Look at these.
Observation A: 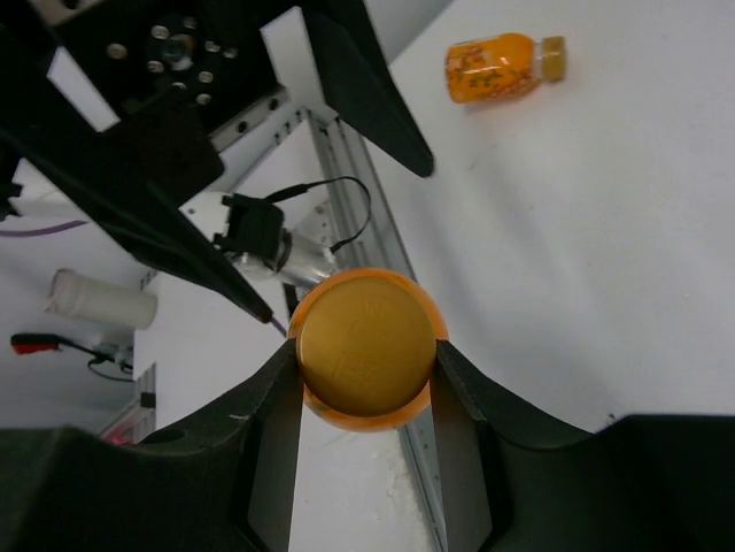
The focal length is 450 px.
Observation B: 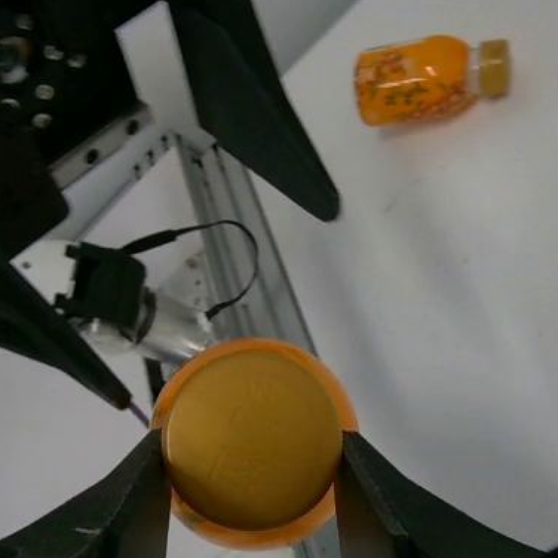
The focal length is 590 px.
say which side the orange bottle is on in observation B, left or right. right
